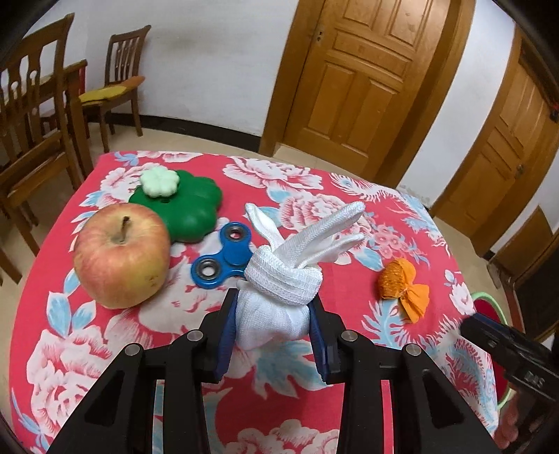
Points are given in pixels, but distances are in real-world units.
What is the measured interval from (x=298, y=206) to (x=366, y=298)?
0.421 ft

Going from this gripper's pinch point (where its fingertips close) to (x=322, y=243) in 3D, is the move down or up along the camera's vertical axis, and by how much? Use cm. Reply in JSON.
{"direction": "up", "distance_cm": 3.3}

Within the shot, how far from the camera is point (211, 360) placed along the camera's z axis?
0.214 ft

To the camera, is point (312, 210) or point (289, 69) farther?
point (289, 69)

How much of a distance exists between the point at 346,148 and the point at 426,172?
24.49 inches

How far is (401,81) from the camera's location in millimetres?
955

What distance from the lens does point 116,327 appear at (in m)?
0.118

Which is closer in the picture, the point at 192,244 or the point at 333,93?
the point at 192,244

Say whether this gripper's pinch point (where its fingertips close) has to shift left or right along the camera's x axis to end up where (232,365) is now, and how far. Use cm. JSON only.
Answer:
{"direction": "left", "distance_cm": 2.9}

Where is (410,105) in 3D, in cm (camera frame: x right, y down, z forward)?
(92.4, -90.6, 104.4)

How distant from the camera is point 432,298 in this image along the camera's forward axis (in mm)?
201

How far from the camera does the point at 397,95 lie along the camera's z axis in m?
1.035

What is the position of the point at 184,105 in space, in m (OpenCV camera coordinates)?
(-0.659, -0.972, 1.260)

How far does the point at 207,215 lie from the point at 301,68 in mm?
1504

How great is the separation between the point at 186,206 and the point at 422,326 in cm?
26.4

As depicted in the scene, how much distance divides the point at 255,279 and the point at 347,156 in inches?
64.73

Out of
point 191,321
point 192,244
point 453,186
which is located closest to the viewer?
point 191,321

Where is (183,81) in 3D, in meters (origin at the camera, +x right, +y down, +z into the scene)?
(-0.637, -1.101, 1.117)

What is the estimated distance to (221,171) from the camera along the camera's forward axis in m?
0.266

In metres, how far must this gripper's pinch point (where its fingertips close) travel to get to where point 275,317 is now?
0.040

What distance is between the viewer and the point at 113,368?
0.047m

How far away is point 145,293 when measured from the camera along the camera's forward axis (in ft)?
0.373

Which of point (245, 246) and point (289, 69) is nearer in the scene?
point (245, 246)

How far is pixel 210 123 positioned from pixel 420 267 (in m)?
1.552

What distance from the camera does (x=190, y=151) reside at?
1.302 metres

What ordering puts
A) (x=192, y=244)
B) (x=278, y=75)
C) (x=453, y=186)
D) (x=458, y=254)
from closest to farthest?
(x=192, y=244) < (x=278, y=75) < (x=453, y=186) < (x=458, y=254)

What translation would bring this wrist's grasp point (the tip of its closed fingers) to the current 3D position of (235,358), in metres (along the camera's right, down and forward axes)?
(-0.027, 0.048, 0.001)
